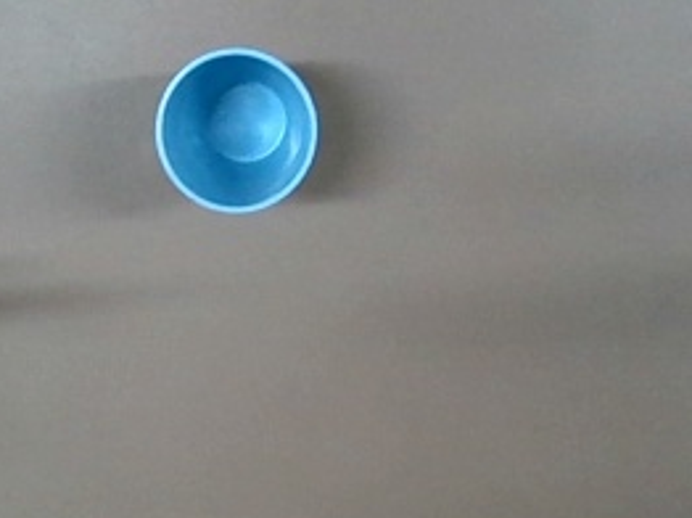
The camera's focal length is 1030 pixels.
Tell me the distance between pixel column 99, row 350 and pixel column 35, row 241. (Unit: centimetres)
Best guess: 7.5 cm.
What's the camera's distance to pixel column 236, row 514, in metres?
Somewhere near 0.637 m.
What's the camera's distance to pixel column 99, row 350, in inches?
24.1 in or so.
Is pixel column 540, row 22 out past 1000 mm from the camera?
No
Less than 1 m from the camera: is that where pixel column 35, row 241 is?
Yes
